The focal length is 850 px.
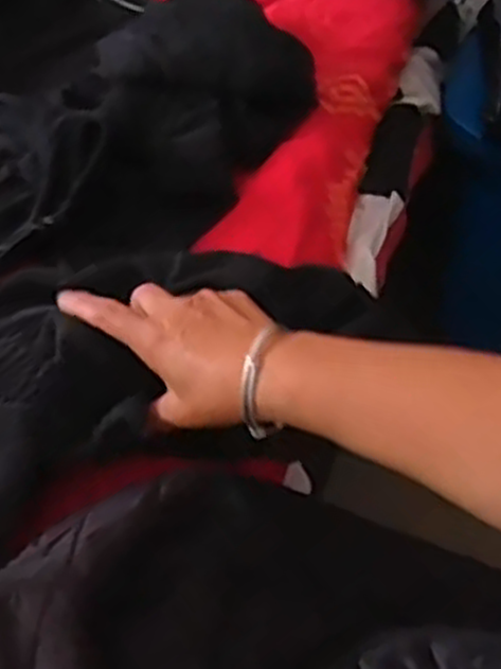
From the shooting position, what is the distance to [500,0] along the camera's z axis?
31.97 inches

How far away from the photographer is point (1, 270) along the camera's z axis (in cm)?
63.7

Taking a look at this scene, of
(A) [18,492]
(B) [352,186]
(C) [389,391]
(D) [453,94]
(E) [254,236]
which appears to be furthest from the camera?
(D) [453,94]

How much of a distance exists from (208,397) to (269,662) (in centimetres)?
14.3

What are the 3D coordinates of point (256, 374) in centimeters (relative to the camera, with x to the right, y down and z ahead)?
(0.3, 2.1, 46.2)

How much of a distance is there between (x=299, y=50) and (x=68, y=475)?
0.430 meters

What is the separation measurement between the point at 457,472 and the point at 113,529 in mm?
183

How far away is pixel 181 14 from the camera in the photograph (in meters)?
0.725

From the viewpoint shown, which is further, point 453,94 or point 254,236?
point 453,94

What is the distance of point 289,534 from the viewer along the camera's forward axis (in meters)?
0.505

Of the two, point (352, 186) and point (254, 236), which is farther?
point (352, 186)

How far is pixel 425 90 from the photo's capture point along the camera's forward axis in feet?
2.736

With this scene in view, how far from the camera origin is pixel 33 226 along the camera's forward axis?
0.643 metres

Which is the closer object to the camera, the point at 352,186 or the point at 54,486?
the point at 54,486

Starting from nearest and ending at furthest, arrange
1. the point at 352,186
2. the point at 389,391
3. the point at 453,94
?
1. the point at 389,391
2. the point at 352,186
3. the point at 453,94

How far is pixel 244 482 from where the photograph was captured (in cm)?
50.8

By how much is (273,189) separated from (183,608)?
13.31 inches

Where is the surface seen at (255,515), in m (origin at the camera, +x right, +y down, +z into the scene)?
(0.003, 0.104, 0.500)

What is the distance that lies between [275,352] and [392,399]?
0.238 feet

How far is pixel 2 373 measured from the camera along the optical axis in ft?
1.648

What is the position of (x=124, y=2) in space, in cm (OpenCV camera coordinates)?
(-13.3, -35.0, 86.4)

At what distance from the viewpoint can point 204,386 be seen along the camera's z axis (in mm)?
481

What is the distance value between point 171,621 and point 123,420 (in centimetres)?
11.4
